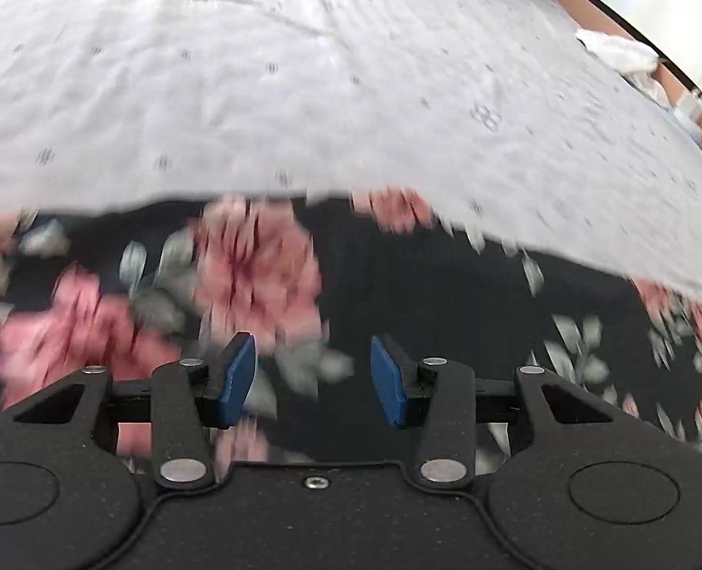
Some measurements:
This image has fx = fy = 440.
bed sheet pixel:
(199, 56)
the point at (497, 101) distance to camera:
52.7 centimetres
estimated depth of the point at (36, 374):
15.8 centimetres
